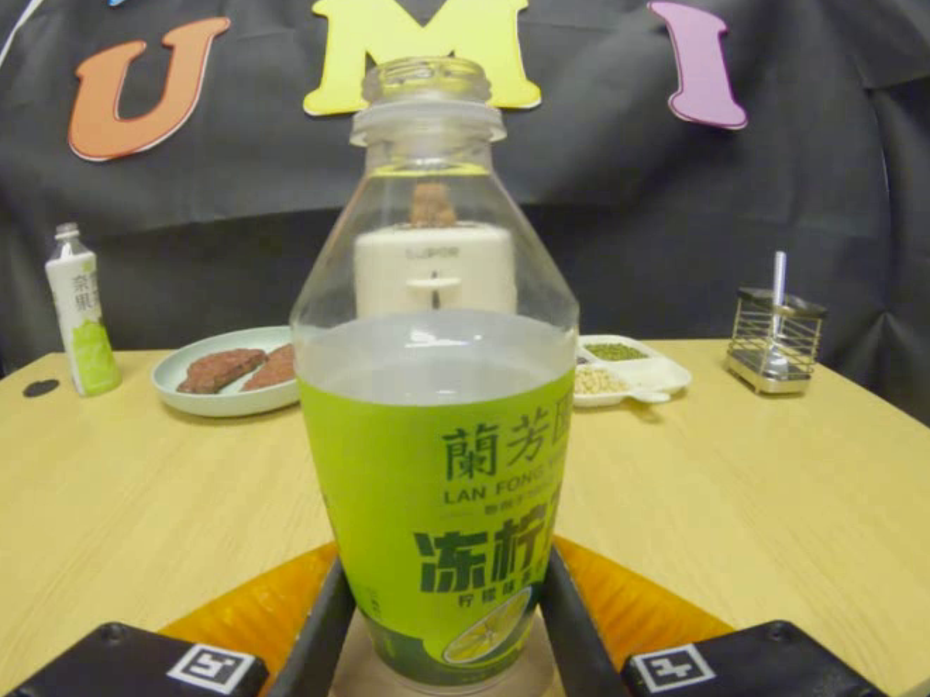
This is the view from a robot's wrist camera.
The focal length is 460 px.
Question: On a mirror-reversed display of this view, which side of the small white-and-green bottle seen at (81, 310) would the straw show up on, left or right?
A) left B) right
Answer: A

Question: If someone named the wrong side of the straw for the small white-and-green bottle seen at (81, 310) from the camera's view, which side would a correction say: right or left?
A) right B) left
Answer: B

